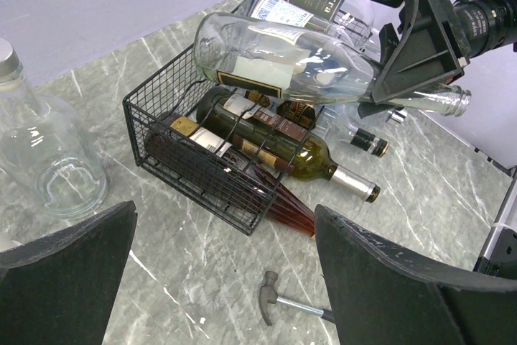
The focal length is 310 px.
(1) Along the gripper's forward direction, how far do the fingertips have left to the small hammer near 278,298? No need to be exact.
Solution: 2 in
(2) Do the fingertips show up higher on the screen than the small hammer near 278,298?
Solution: yes
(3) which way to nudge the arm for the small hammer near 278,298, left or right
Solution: right
